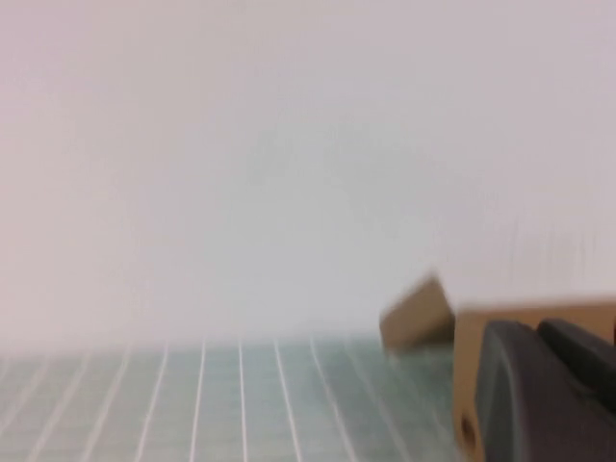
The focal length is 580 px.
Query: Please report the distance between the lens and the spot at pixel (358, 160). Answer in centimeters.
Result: 71.3cm
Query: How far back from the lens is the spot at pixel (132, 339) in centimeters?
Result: 74.9cm
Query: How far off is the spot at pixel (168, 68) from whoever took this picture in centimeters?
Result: 65.6cm
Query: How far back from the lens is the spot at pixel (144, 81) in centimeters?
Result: 65.8cm
